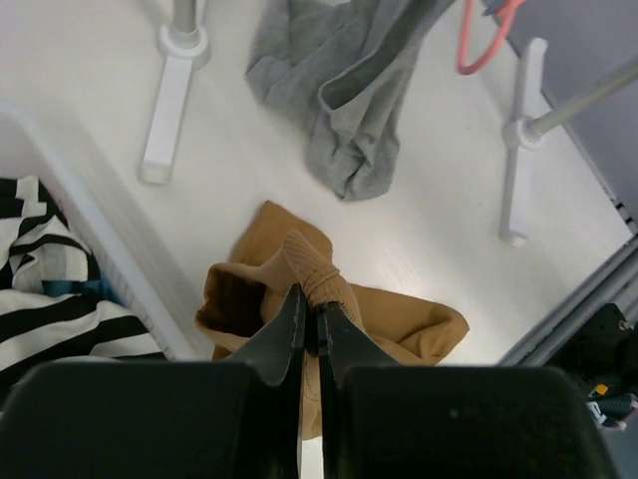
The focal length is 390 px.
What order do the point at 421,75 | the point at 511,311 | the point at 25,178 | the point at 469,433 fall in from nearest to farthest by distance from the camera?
the point at 469,433
the point at 25,178
the point at 511,311
the point at 421,75

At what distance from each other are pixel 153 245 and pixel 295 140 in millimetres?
218

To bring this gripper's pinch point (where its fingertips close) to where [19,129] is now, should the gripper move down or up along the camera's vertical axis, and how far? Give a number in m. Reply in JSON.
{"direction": "up", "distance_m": 0.115}

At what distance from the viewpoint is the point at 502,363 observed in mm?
524

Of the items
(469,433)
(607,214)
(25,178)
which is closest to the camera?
(469,433)

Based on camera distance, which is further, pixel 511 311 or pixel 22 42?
pixel 511 311

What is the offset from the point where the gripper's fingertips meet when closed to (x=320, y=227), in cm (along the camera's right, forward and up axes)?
(0.2, 33.9, 3.9)

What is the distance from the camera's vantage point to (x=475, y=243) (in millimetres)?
552

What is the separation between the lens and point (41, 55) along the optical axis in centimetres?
43.5

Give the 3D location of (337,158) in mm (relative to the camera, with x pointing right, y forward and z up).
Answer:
(21, 485, 106)

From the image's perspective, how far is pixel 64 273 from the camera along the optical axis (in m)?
0.33

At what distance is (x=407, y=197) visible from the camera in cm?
53.4

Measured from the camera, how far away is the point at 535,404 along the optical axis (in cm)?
3.2

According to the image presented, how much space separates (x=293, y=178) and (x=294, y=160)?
0.03 metres

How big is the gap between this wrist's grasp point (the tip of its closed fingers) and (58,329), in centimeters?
27.9

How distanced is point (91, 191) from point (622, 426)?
2.510ft

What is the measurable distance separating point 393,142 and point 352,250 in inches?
5.72

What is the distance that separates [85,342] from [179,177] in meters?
0.21

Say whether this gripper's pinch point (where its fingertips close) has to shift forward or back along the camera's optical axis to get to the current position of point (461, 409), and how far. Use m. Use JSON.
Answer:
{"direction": "back", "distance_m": 0.117}

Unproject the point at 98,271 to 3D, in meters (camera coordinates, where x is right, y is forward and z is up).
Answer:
(-0.196, 0.340, -0.025)

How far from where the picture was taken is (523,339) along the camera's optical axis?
54.2 cm

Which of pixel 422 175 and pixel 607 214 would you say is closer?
pixel 422 175

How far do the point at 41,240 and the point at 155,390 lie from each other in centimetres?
33.7

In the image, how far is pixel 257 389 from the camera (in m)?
0.04

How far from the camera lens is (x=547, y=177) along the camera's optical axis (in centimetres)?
62.1

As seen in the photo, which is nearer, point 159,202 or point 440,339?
point 159,202

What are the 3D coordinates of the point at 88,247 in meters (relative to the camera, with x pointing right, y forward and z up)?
(-0.201, 0.333, -0.004)
